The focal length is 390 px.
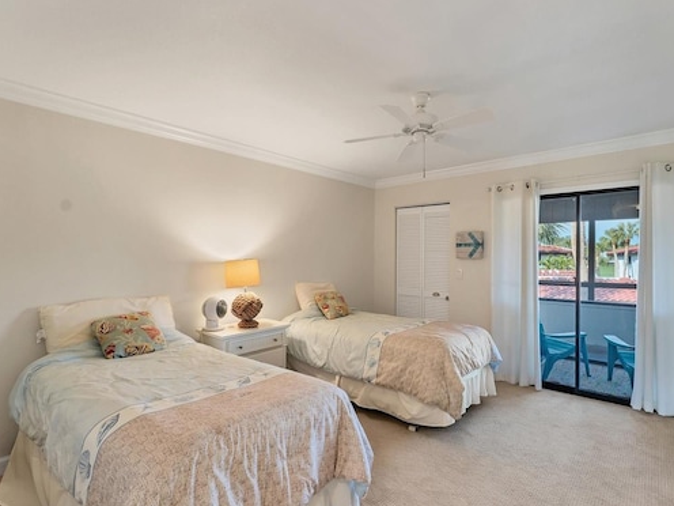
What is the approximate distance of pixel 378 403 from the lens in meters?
3.43

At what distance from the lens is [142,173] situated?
335 centimetres

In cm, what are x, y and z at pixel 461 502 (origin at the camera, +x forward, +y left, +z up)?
(225, -74, -146)

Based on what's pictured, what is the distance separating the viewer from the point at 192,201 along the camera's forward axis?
3.68 m

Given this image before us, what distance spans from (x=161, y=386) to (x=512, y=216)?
12.2 feet

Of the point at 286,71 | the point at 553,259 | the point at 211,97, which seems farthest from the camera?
the point at 553,259

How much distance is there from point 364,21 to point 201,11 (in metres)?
0.76

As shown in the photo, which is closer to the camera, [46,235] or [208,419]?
[208,419]

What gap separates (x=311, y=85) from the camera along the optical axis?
8.26ft

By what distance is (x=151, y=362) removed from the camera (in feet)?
8.47

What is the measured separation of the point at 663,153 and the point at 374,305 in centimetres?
378

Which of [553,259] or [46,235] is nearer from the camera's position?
[46,235]

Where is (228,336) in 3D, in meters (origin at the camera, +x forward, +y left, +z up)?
(3.40, 0.92, -0.71)

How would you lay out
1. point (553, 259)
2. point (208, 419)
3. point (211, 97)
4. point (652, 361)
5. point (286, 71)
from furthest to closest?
1. point (553, 259)
2. point (652, 361)
3. point (211, 97)
4. point (286, 71)
5. point (208, 419)

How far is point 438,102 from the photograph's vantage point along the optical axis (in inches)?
107

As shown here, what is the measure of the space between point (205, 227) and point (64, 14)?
211cm

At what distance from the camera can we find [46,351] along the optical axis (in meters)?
2.86

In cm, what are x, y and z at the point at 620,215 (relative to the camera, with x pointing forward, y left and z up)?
(370, -287, 38)

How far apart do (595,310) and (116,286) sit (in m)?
4.55

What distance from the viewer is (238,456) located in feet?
5.43

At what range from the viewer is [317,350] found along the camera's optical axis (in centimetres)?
383

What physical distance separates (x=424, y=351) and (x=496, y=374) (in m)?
1.75

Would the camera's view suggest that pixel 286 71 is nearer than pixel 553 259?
Yes
